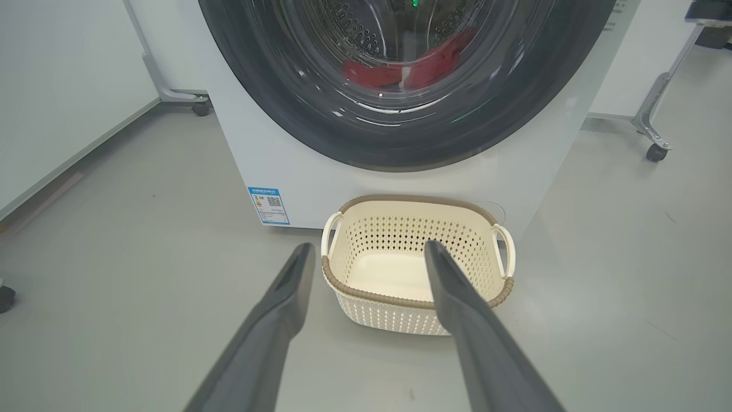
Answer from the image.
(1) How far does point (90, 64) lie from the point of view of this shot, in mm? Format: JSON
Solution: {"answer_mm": 685}
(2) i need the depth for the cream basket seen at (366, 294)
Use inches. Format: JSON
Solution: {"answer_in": 13.8}
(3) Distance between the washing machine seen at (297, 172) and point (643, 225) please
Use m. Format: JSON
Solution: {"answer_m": 0.894}
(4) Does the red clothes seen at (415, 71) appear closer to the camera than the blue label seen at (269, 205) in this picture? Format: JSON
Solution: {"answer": true}
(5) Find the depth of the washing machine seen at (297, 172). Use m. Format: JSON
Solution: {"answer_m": 0.505}
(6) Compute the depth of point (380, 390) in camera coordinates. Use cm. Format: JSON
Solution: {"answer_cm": 40.4}
